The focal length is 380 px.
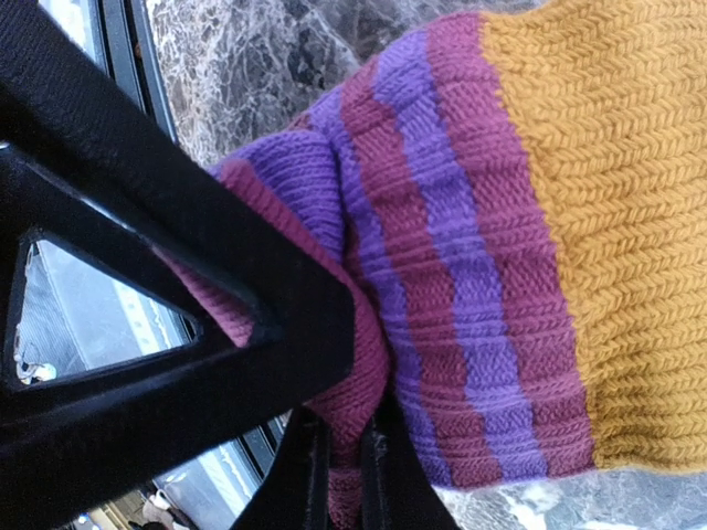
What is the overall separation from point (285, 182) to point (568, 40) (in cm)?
5.0

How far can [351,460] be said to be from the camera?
0.066 metres

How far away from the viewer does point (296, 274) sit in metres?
0.052

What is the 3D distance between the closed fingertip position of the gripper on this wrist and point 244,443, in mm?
123

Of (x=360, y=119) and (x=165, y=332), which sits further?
(x=165, y=332)

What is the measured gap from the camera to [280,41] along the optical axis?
78 mm

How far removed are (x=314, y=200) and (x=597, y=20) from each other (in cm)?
5.3

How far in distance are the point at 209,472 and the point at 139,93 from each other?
9.36 inches

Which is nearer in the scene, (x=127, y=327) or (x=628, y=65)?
(x=628, y=65)

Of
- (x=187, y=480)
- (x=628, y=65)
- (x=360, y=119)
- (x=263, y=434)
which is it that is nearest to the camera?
(x=628, y=65)

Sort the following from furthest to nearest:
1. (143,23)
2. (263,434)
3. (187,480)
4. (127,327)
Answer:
(187,480) > (127,327) > (263,434) > (143,23)

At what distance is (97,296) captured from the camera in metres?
0.249

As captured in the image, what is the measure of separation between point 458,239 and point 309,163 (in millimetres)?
28

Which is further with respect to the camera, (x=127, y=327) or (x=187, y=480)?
(x=187, y=480)

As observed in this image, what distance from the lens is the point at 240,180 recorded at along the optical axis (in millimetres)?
58

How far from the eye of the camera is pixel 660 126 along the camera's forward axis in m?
0.037

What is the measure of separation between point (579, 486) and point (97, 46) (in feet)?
0.817

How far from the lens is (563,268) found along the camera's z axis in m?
0.049

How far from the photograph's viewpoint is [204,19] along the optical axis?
0.090 m

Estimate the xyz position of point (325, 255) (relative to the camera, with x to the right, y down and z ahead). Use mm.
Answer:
(-3, -2, 63)

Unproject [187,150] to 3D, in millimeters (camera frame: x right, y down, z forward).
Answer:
(-52, -38, 115)

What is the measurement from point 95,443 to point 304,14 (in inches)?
3.40

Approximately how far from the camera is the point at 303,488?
0.047 m

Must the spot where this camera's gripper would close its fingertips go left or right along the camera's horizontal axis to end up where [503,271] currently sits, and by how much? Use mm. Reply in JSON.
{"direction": "right", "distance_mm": 23}

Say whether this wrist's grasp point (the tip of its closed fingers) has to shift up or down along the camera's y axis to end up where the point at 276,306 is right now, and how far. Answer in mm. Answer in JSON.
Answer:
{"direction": "up", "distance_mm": 25}

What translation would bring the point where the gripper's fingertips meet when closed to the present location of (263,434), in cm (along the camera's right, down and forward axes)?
(-3.6, 4.5, 7.4)

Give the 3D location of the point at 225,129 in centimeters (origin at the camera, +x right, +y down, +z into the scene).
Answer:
(-3.3, -3.9, 10.0)
